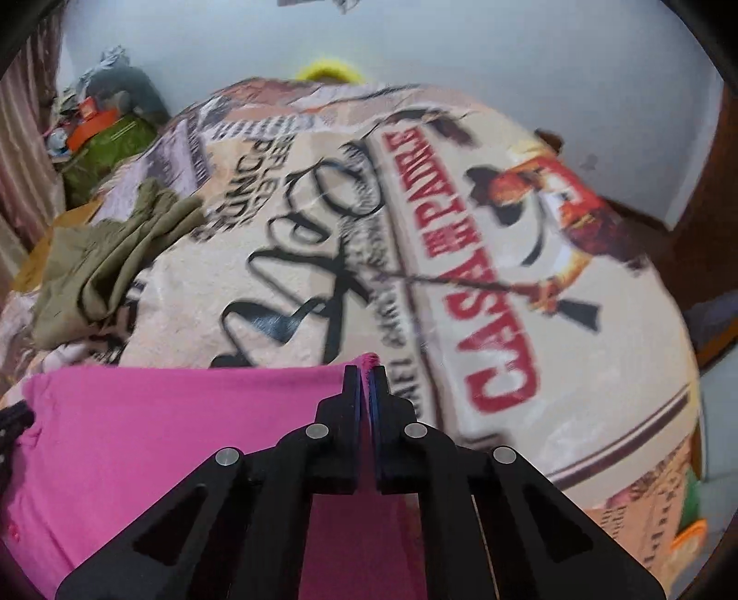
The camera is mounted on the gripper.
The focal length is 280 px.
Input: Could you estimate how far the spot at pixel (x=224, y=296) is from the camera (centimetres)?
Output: 15.4cm
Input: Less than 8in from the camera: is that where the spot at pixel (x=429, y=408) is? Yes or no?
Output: Yes
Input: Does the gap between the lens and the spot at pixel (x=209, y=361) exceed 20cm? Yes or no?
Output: No
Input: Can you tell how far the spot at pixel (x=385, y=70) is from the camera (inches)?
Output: 33.1in
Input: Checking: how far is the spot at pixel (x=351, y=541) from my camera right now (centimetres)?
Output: 9.0cm
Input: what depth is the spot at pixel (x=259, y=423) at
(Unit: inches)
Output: 4.5in
